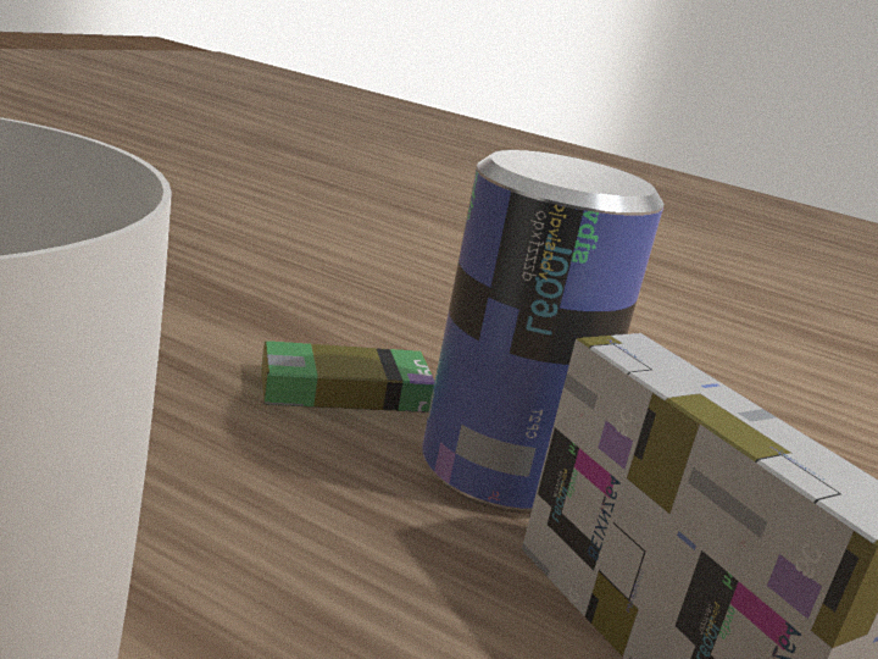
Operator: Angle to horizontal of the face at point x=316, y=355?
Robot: ~0°
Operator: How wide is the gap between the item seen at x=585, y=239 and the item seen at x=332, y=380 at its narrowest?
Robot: ~15 millimetres
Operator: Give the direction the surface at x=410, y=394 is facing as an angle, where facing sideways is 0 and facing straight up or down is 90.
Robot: ~0°
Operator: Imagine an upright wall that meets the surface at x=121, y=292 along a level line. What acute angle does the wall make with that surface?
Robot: ~1°
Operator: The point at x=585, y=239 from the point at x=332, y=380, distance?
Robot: ~136 millimetres
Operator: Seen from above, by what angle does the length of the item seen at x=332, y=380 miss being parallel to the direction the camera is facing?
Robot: ~73°
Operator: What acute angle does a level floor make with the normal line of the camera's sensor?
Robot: ~22°
